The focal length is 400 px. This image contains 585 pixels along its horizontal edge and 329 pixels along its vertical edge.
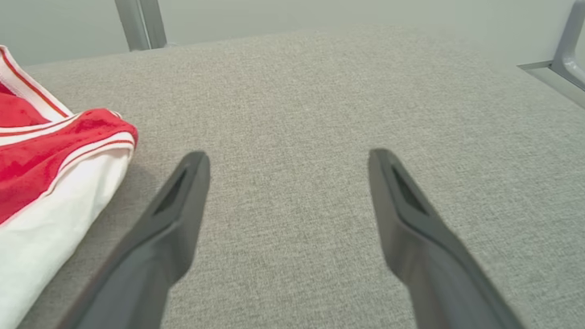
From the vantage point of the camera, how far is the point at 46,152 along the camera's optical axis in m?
0.24

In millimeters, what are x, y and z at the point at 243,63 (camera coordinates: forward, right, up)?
(393, -49, 101)

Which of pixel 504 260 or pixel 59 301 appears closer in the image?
pixel 59 301

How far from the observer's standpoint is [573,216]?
0.24 metres

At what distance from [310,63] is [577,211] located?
245 millimetres

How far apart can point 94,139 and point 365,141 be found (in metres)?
0.18

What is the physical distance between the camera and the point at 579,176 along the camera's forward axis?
26.6cm

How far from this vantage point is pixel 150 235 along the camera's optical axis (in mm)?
80

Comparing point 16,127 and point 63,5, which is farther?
point 63,5

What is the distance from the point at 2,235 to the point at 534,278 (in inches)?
10.31

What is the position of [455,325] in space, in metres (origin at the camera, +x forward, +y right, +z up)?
(0.068, 0.026, -0.026)

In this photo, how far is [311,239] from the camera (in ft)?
0.74

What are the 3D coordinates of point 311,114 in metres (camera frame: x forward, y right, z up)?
(0.316, 0.016, 0.040)

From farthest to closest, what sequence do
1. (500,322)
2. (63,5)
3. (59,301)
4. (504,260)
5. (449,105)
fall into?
(63,5) > (449,105) > (504,260) > (59,301) > (500,322)

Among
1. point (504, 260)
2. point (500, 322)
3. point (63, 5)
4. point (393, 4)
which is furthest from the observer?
point (393, 4)

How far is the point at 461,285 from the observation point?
0.07m

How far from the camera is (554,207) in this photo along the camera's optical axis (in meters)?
0.25

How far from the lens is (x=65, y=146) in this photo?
236 millimetres

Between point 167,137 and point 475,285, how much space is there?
0.845 feet

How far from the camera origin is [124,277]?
0.07 meters

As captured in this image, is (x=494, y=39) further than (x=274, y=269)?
Yes

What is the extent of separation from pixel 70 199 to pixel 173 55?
273 millimetres

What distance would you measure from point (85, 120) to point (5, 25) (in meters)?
0.60
